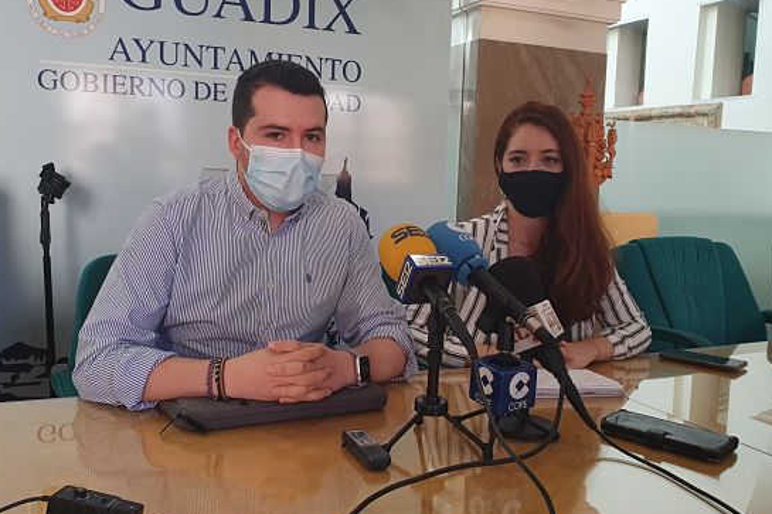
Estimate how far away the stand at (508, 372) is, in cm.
101.5
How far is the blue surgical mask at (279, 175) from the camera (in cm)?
115.0
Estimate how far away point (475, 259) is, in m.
0.948
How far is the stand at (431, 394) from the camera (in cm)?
95.0
